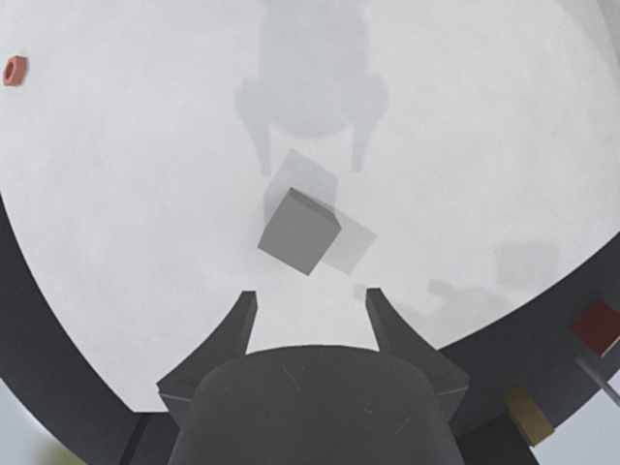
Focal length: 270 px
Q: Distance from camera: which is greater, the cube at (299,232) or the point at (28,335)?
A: The point at (28,335).
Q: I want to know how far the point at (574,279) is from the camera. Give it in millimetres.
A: 1058 mm.
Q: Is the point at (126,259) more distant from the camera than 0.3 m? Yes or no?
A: No.
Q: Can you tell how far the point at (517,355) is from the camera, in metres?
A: 1.200 m.
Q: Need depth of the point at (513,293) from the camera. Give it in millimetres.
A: 231 mm.
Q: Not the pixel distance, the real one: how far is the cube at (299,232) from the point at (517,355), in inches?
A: 72.4 in.
